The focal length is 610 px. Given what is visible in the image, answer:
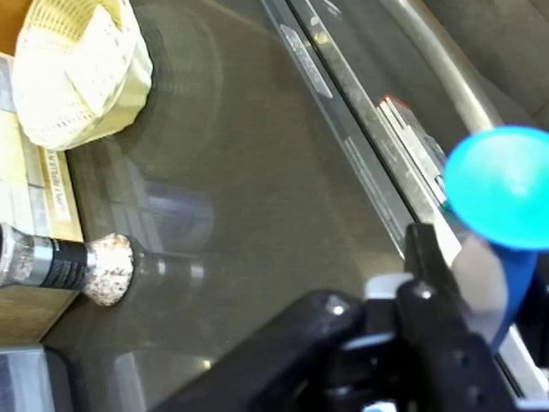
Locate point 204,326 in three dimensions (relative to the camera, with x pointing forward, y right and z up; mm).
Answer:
(446, -48, -85)

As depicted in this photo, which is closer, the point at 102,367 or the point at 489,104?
the point at 489,104

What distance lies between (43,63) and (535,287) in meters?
0.623

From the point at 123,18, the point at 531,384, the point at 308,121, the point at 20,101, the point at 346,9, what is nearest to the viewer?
the point at 531,384

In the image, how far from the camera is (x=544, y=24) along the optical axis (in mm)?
1217

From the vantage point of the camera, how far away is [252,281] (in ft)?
1.371

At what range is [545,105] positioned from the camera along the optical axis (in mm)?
1184

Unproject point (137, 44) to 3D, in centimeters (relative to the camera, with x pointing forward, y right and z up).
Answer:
(53.2, -11.1, 13.4)

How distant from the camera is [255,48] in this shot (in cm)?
46.7

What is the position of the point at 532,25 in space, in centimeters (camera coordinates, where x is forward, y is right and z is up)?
(123.9, 54.5, 38.4)

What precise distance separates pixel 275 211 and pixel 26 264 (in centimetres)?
19.5

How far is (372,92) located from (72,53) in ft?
1.183

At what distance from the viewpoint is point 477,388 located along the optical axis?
8.7 cm

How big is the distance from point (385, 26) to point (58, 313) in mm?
399

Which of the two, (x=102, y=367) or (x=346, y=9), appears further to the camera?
(x=346, y=9)

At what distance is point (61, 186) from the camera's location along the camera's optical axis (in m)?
0.622

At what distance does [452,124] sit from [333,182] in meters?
0.130

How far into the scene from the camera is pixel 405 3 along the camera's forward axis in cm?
47.7

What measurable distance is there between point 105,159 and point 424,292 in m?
0.515

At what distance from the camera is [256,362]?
104mm

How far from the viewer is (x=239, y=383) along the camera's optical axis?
0.099 metres

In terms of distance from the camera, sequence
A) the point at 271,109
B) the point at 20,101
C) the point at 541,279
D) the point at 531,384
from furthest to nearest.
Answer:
the point at 20,101, the point at 271,109, the point at 531,384, the point at 541,279
